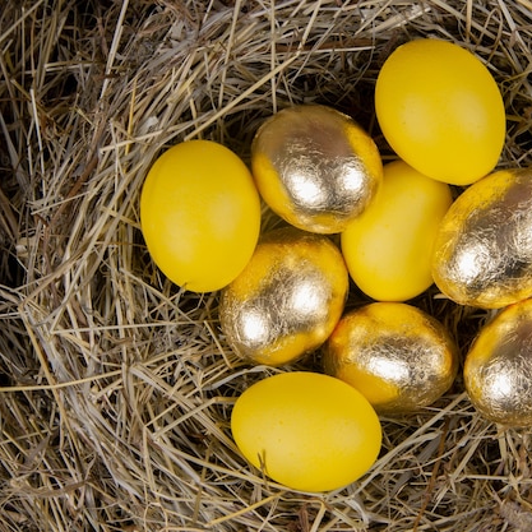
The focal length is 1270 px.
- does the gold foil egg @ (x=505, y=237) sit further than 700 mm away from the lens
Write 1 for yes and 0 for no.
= 0
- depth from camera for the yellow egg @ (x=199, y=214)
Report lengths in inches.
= 18
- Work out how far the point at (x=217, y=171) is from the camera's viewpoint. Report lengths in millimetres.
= 453
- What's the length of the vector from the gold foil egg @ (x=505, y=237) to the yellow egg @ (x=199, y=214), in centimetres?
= 11
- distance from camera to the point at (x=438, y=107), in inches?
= 18
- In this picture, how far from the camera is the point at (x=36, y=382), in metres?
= 0.50
